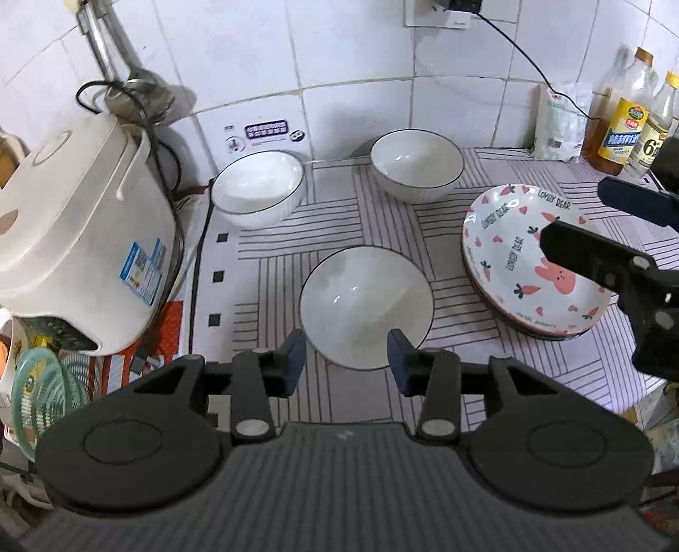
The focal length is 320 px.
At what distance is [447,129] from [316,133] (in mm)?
200

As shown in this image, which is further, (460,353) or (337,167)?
(337,167)

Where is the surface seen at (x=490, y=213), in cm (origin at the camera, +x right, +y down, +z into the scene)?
(17.4, -5.9, 34.5)

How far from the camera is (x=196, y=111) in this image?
0.363 m

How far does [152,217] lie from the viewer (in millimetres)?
319

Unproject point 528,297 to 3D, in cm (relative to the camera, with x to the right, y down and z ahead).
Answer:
(19.6, 3.6, 29.4)

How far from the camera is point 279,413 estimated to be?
0.277 metres

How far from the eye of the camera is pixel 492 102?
39.9 cm

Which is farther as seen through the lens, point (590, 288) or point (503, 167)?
point (503, 167)

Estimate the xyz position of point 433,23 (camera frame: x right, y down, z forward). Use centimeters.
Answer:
(10.9, -29.0, 29.2)

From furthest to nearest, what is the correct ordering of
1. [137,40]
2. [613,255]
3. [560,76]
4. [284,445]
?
[560,76], [137,40], [613,255], [284,445]

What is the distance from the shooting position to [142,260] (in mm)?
297

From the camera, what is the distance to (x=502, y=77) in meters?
0.361

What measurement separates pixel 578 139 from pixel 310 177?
1.453 feet

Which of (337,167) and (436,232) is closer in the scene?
(436,232)

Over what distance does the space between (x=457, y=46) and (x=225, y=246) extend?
40.0 centimetres

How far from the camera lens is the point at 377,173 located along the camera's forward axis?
0.362m

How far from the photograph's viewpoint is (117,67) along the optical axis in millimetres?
266

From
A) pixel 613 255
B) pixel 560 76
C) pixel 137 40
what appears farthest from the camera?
pixel 560 76

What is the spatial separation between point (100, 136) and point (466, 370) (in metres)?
0.362

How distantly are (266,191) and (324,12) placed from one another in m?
0.252

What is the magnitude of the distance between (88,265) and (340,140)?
0.366 meters

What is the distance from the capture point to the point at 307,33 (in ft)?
0.987
